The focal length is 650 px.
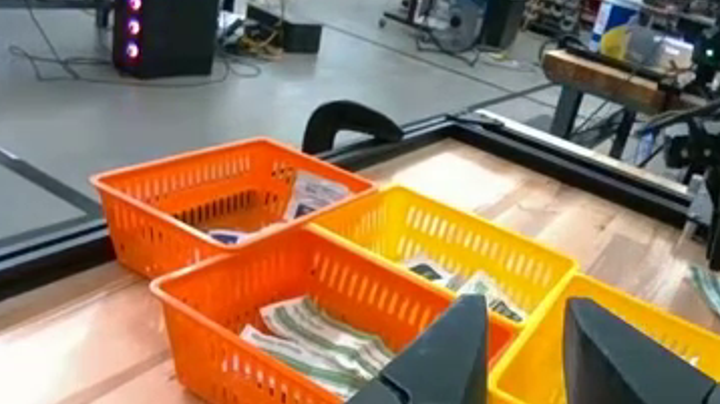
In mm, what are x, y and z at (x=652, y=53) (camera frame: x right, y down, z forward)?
(646, -332, 1366)

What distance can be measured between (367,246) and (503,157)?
12.58 inches

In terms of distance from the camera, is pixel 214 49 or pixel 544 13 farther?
pixel 544 13

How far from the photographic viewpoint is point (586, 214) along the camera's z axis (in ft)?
2.068

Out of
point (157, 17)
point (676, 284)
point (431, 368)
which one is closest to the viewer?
point (431, 368)

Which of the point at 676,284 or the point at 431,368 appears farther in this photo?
the point at 676,284

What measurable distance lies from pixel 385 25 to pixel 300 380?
14.006 feet

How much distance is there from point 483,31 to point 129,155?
7.610 ft

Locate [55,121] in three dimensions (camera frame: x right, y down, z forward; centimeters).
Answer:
(-102.5, -27.3, 243.3)

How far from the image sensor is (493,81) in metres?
3.661

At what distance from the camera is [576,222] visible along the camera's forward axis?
24.08 inches

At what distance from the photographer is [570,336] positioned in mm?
96

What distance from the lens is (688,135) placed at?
526mm

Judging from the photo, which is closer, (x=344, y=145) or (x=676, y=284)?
(x=676, y=284)

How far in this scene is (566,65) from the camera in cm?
135.1

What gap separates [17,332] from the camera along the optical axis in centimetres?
36.7

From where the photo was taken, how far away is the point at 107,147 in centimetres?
230.6

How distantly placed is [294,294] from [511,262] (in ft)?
0.511

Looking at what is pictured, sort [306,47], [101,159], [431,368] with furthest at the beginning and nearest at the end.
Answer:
[306,47] → [101,159] → [431,368]

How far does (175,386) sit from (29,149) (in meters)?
2.093

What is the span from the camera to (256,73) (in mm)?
3293

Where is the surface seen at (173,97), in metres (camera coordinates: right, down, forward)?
(-0.736, -0.422, 2.813)

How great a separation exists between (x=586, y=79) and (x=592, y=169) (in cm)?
68.2
